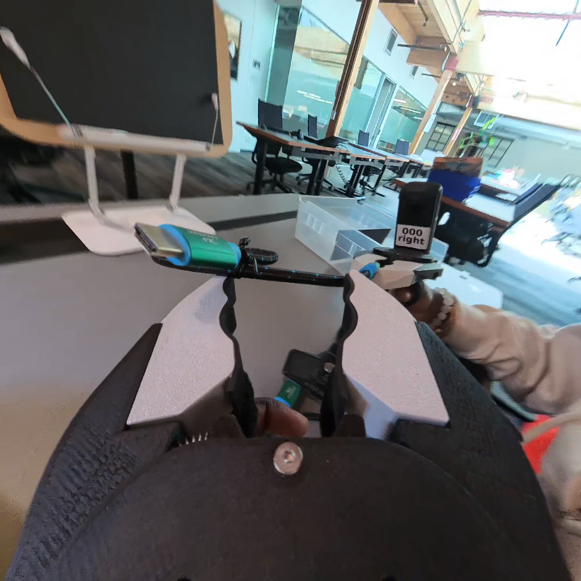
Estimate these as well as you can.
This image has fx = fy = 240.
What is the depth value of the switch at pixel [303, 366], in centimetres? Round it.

About 28 centimetres from the camera.

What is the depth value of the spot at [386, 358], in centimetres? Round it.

About 8 centimetres from the camera.

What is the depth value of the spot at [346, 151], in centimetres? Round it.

About 297 centimetres from the camera.

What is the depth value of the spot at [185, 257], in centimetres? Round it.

About 9 centimetres from the camera.

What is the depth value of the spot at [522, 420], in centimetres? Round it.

About 39 centimetres from the camera.

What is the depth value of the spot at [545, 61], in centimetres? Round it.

About 440 centimetres from the camera.

